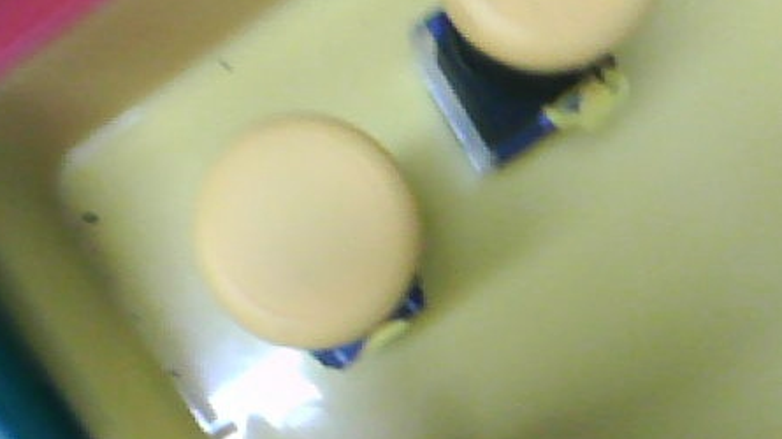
**open gripper how much for the yellow button at (308, 236)? Tell me briefly.**
That'd be about 3.8 cm.

**How much distance separates the camera from the yellow tray? Tell me briefly.**
About 21.2 cm from the camera.

